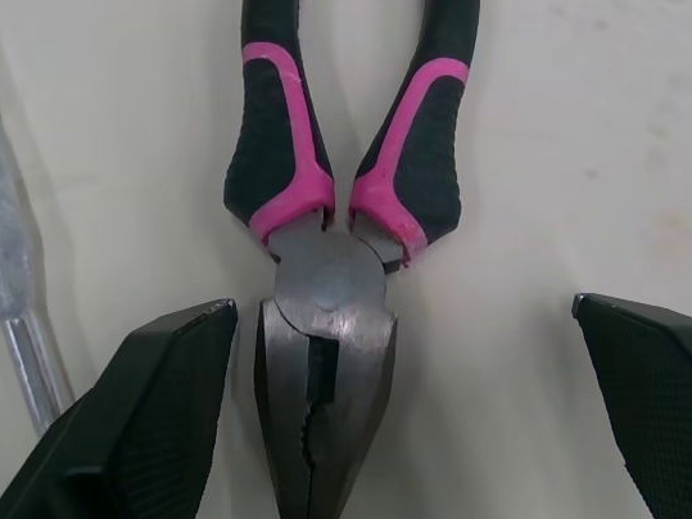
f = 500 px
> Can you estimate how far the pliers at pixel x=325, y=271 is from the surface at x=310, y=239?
0.007 m
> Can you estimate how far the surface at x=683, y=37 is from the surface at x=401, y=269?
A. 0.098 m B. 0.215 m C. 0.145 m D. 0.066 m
A.
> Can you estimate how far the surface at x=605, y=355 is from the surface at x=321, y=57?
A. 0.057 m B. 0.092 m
B.
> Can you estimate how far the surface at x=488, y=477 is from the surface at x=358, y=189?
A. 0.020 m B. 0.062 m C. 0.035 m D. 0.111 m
B.
